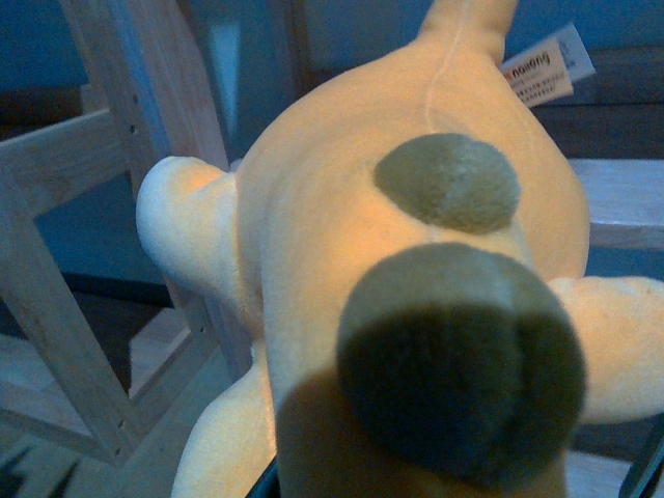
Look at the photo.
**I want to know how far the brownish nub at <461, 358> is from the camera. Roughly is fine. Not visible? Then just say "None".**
approximately 64 mm

